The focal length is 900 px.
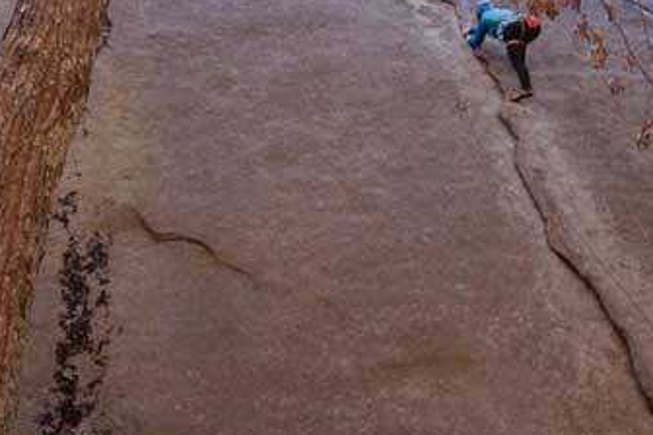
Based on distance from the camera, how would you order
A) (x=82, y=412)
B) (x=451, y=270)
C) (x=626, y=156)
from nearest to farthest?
1. (x=82, y=412)
2. (x=451, y=270)
3. (x=626, y=156)

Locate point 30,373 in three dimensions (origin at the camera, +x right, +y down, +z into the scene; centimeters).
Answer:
(-179, 95, 532)

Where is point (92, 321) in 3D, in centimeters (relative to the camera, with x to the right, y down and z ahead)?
(-150, 67, 567)

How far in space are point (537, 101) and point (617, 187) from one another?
117 cm

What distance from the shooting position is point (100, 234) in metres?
6.18

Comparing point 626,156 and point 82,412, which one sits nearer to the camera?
point 82,412

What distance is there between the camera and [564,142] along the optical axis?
760 centimetres

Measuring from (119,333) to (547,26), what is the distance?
554cm

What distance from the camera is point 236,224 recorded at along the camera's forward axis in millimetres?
6391

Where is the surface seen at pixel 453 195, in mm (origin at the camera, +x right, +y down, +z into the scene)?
(918, -167, 6855)

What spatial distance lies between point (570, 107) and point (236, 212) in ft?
10.6

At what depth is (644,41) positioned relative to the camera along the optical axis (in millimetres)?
9110

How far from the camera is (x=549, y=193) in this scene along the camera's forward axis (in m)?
7.08

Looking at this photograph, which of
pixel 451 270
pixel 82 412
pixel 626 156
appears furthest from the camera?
pixel 626 156

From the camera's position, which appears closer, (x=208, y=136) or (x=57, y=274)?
(x=57, y=274)

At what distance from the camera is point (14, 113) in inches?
113

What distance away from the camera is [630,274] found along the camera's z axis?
658cm

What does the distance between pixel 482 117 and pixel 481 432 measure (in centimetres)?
303

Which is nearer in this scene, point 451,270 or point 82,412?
point 82,412

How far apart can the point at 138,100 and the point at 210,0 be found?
1.69 meters

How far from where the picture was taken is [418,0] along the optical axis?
9077mm

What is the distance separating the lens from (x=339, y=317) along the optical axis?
5.93 m

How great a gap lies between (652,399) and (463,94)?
3050 millimetres
